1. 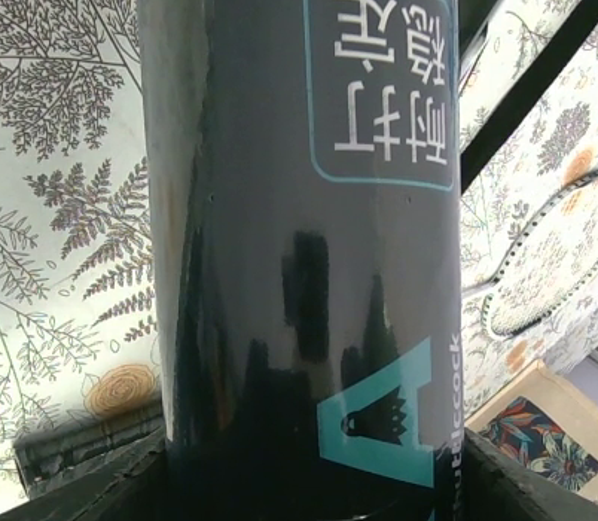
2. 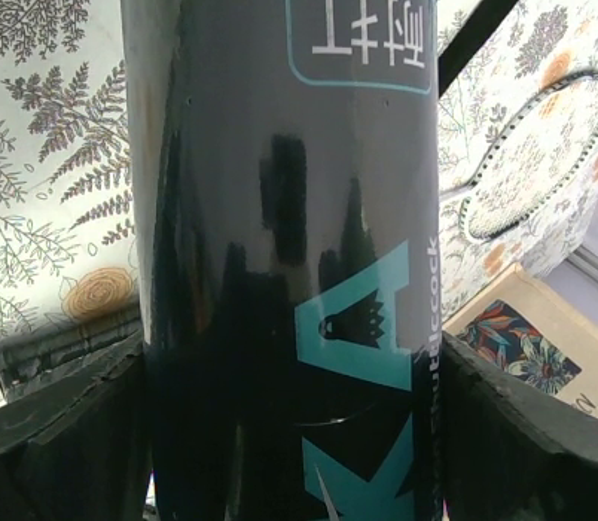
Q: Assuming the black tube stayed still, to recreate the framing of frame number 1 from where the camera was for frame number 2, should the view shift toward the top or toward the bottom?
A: Toward the top.
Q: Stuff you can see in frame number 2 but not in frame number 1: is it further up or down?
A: Down.
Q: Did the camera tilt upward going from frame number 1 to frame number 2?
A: No.
